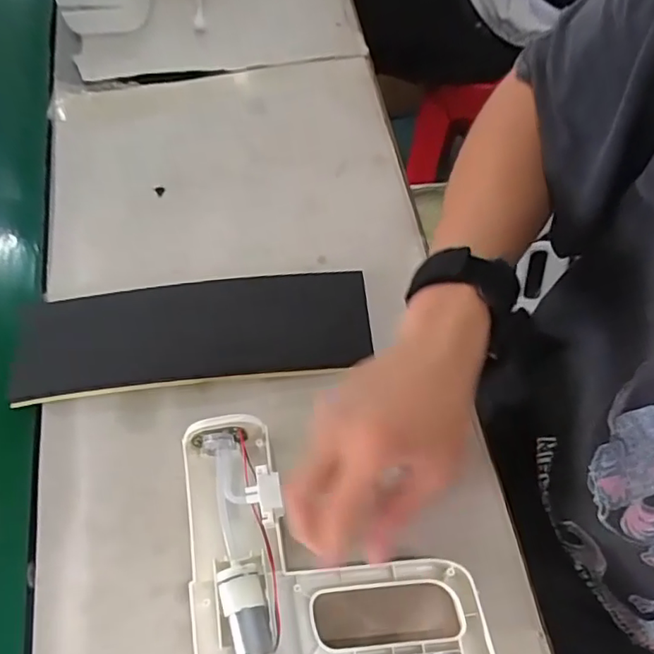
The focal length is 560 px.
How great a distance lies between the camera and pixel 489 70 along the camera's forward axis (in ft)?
3.359

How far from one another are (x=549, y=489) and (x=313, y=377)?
20.7 cm

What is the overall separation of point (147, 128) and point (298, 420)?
14.60 inches

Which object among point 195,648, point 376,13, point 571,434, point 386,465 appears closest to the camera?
point 386,465

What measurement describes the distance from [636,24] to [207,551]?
39.7cm

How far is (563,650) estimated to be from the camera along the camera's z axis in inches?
16.77

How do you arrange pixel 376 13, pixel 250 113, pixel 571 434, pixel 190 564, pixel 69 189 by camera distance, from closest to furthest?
pixel 190 564 < pixel 571 434 < pixel 69 189 < pixel 250 113 < pixel 376 13

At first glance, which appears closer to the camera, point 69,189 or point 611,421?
point 611,421

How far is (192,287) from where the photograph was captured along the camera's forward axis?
48.8 cm

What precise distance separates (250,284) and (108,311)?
0.121 metres

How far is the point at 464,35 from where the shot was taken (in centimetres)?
95.4

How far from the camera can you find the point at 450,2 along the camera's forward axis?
36.11 inches

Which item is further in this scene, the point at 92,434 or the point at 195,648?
the point at 92,434

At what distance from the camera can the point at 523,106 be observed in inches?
15.89

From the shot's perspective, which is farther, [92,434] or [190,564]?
[92,434]

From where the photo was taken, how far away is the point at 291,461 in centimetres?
41.5

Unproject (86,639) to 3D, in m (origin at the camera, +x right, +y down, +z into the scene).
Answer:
(-0.164, 0.214, 0.351)

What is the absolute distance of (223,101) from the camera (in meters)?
0.647

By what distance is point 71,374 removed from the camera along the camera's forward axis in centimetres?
44.2

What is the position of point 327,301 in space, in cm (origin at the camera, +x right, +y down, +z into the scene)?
(0.0, -1.6, 48.4)

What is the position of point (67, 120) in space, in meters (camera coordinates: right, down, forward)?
(-0.265, -0.202, 0.609)

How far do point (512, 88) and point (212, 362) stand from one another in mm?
292

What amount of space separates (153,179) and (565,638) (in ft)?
1.843
